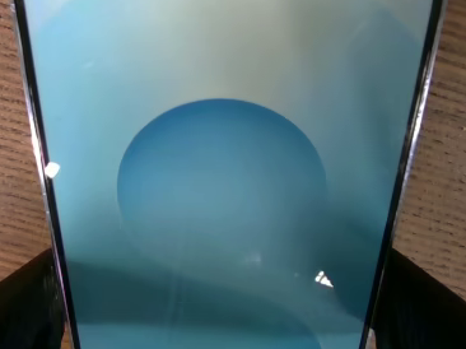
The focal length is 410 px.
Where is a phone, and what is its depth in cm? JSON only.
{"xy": [228, 52], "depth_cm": 6.7}
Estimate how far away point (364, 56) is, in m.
0.067
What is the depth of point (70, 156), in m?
0.073
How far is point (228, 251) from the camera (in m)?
0.080
